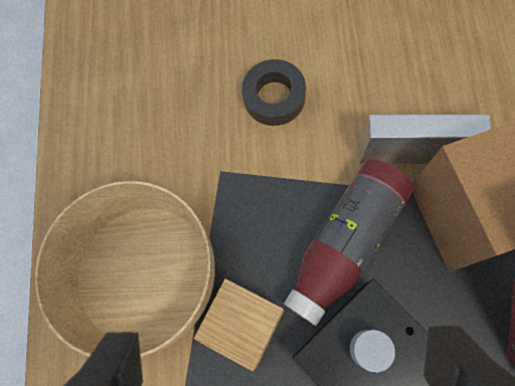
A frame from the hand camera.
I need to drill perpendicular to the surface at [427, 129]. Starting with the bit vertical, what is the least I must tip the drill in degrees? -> 0
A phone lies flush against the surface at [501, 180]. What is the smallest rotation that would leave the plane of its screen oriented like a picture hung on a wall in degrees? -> 90
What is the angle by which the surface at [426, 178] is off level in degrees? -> 90
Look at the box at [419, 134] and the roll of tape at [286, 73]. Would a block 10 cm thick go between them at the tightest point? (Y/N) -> N.
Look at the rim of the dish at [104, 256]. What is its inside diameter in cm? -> 13
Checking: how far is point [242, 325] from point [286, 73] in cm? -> 23
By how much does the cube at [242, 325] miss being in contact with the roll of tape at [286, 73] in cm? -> 15
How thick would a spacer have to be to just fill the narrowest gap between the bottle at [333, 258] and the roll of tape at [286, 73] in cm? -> 8
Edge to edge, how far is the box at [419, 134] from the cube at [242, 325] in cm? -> 15
